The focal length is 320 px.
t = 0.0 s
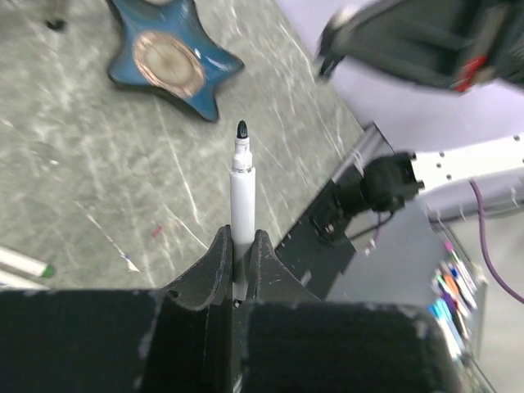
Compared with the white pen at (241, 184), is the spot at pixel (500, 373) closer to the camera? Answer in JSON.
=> {"answer": false}
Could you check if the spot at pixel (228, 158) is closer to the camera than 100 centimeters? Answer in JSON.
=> {"answer": true}
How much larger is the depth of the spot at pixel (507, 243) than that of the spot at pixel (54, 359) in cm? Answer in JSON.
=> {"answer_cm": 83.0}
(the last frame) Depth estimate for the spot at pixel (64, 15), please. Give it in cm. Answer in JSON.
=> {"answer_cm": 37.6}
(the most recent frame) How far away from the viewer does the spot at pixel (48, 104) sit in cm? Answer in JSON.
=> {"answer_cm": 35.1}
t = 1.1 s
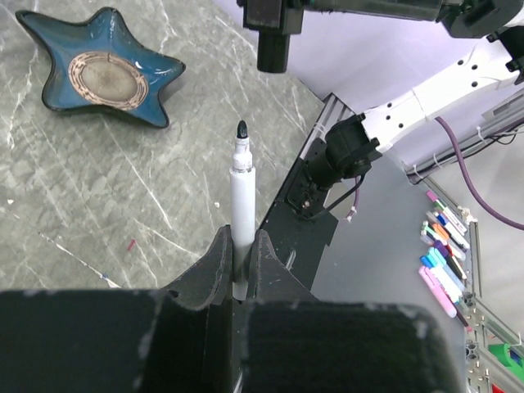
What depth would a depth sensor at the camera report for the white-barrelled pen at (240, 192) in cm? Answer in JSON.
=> {"answer_cm": 11.3}
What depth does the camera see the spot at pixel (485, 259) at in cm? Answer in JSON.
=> {"answer_cm": 99.3}
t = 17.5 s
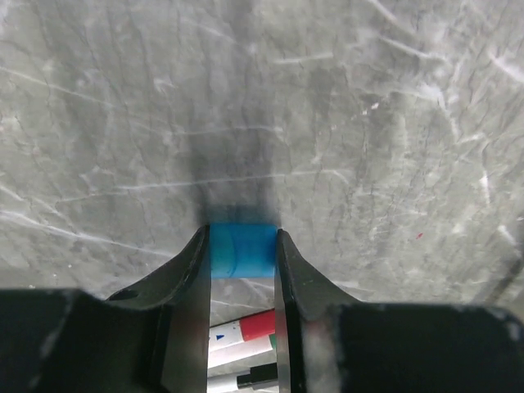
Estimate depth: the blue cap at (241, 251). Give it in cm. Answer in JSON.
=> {"answer_cm": 14.2}
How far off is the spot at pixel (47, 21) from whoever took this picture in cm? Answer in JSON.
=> {"answer_cm": 9.4}
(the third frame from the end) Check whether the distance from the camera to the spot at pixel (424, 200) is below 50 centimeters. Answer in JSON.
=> {"answer": false}
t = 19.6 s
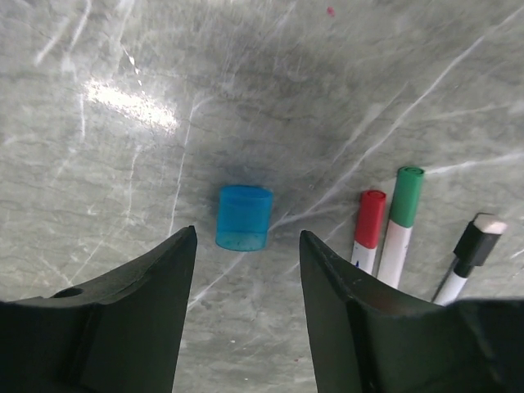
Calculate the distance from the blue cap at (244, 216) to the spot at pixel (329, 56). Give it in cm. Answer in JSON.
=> {"answer_cm": 8.3}
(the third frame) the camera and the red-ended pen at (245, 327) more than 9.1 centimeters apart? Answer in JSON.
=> {"answer": true}
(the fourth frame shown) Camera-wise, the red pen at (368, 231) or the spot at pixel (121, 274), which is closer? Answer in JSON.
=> {"answer": "spot at pixel (121, 274)"}
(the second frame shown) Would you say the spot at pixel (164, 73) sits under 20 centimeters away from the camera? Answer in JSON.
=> {"answer": false}
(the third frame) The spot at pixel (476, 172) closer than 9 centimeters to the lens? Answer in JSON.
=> {"answer": false}
